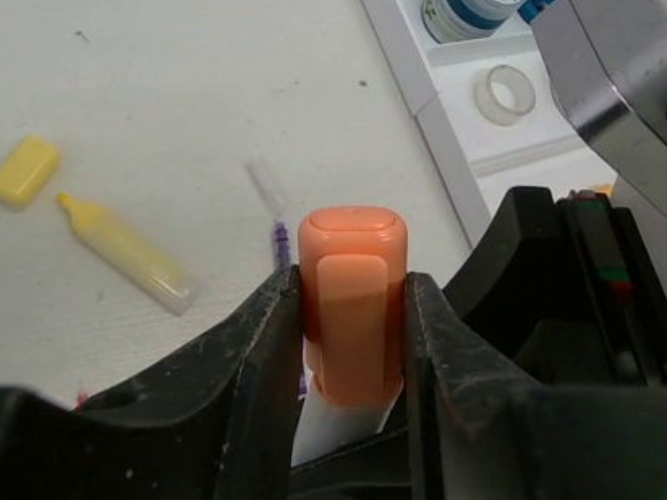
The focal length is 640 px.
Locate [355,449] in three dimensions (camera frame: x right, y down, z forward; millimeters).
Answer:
(6, 51, 167)

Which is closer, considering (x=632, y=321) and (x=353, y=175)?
(x=632, y=321)

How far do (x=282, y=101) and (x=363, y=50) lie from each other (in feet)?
0.29

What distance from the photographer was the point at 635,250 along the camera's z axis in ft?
0.46

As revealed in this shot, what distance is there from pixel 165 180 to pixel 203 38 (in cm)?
11.7

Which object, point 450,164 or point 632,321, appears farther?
point 450,164

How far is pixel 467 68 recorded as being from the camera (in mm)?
540

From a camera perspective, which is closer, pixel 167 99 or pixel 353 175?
pixel 167 99

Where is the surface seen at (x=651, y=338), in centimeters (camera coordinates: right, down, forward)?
(6.6, 1.9, 12.9)

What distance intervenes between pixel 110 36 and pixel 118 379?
23.2 centimetres

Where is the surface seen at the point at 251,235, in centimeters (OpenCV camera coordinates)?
(-5.5, -1.0, 43.6)

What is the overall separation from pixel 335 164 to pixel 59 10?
0.708 ft

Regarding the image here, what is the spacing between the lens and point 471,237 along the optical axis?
19.19 inches

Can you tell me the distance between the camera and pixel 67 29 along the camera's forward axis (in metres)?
0.43

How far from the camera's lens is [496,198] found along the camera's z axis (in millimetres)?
511

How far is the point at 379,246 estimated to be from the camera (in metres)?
0.13

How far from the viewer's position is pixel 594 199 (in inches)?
6.04

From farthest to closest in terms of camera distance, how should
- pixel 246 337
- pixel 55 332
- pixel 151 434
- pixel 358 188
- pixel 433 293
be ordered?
pixel 358 188, pixel 55 332, pixel 433 293, pixel 246 337, pixel 151 434

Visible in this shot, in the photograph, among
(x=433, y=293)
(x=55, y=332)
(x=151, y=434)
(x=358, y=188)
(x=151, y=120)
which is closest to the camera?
(x=151, y=434)

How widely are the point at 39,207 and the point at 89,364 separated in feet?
0.33

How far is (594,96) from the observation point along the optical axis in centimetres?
10.0

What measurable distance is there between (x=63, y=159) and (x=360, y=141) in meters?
0.21

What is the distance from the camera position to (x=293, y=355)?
123 millimetres
